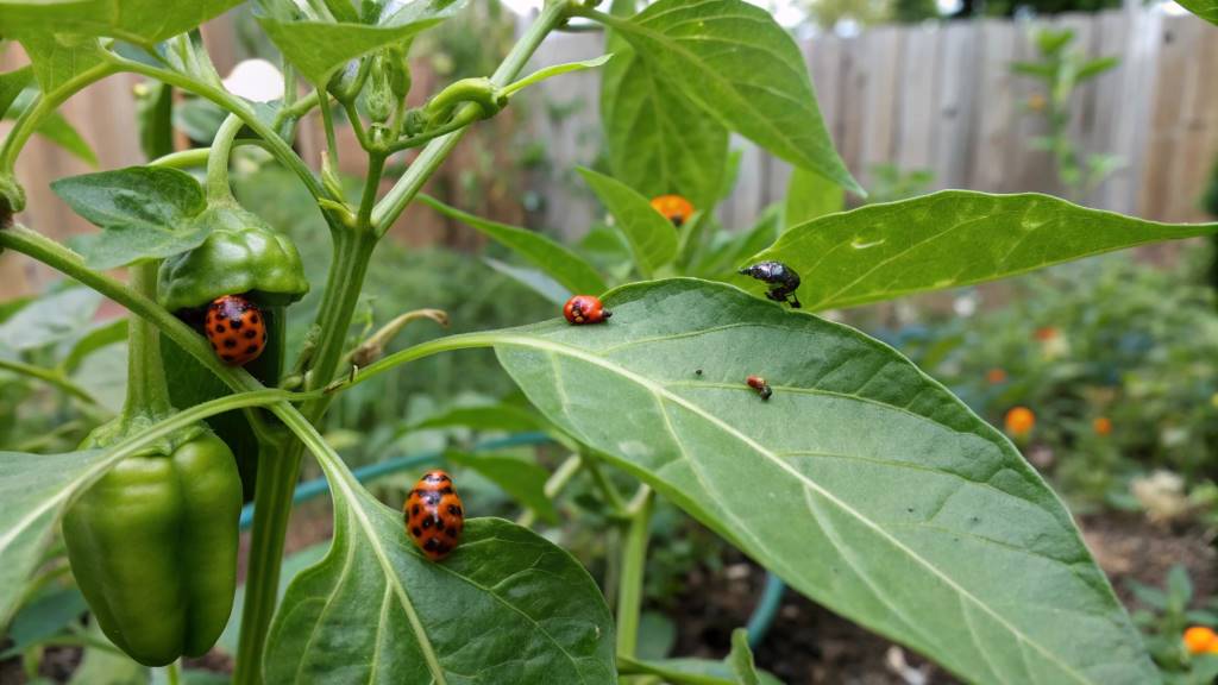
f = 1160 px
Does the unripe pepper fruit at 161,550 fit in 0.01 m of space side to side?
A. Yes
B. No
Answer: B. No
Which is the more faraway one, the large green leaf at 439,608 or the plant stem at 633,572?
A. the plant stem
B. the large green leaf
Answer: A. the plant stem
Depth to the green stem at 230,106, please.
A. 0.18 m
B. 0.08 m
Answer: A. 0.18 m
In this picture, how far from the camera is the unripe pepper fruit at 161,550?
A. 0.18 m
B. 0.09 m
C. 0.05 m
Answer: A. 0.18 m
